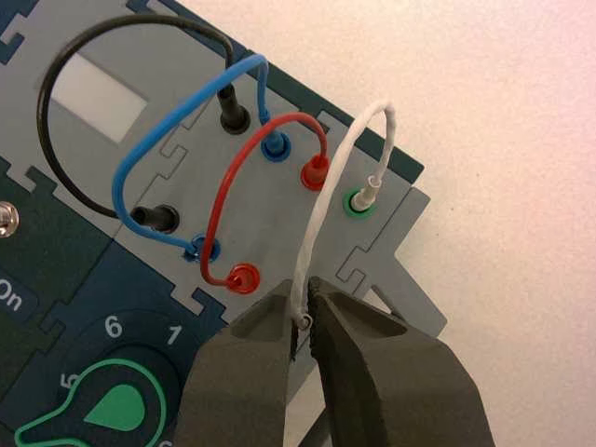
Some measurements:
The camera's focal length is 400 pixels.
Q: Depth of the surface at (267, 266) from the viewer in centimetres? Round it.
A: 18
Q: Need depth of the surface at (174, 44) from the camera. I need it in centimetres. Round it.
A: 19
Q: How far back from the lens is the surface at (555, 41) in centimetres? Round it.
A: 28
